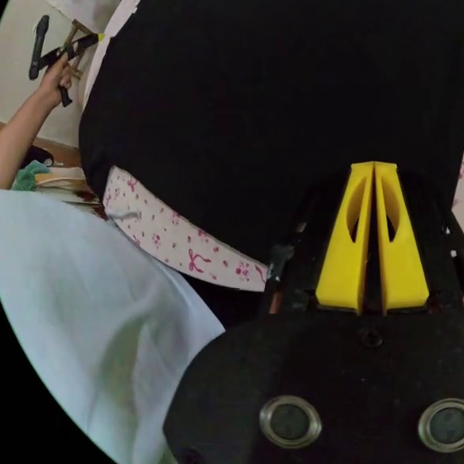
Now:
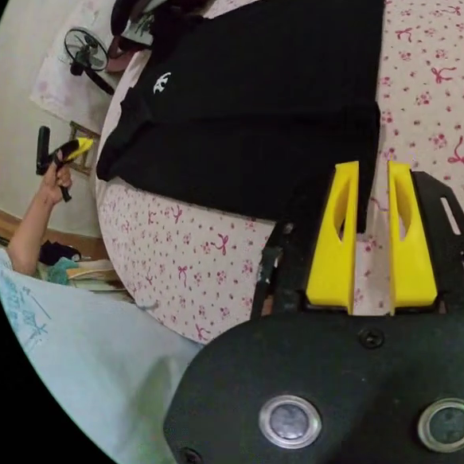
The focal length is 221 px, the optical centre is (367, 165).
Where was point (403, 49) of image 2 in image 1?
out of view
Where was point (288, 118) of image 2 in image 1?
[382, 20]
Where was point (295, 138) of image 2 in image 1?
[390, 41]
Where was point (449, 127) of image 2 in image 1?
out of view
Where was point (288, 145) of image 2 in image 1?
[380, 45]
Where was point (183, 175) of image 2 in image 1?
[218, 55]
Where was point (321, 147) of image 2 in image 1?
[421, 58]
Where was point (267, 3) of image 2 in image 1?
out of view
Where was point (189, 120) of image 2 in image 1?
[238, 0]
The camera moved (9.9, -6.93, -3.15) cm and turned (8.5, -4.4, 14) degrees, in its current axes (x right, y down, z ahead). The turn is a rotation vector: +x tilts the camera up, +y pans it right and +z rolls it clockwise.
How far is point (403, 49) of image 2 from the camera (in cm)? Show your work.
Match in image 1: out of view, so can't triangulate
Depth by eye ≈ 27.8 cm
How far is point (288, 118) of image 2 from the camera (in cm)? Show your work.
Match in image 1: (382, 20)
Lens distortion: too large to triangulate
Depth by eye ≈ 26.7 cm
